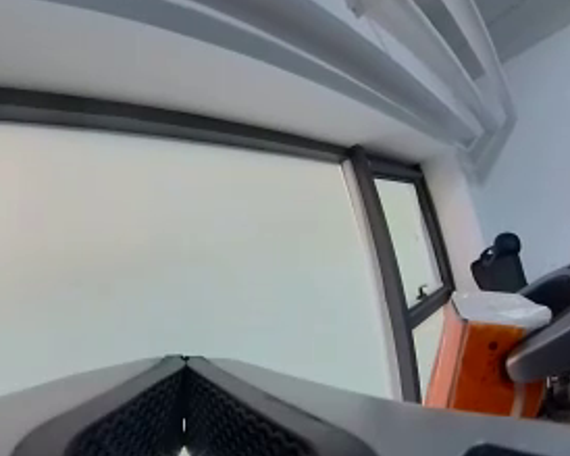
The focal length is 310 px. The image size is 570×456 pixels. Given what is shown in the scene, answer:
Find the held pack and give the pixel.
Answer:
(475,367)

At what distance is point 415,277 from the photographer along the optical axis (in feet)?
6.17

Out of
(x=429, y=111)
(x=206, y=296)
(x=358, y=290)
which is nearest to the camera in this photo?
(x=206, y=296)

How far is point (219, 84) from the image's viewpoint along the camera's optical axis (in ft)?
2.60

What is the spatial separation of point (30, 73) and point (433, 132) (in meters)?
1.96

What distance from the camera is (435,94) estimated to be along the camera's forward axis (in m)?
1.80

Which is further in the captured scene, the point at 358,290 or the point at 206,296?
the point at 358,290

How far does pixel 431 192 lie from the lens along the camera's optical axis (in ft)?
7.46

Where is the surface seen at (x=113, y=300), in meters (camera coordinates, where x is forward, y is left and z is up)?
(0.664, 0.395, -0.183)

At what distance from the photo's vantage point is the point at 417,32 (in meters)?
1.14

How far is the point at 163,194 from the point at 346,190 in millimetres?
990

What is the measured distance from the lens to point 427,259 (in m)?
2.10

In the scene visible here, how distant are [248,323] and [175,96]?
27.76 inches

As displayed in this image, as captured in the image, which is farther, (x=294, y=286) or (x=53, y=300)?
(x=294, y=286)

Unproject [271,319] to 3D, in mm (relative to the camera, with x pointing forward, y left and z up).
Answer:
(1027, 36, -297)

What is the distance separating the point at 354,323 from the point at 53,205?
122.4cm

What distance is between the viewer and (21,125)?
56.6 cm

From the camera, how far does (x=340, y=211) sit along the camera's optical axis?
1.49 meters
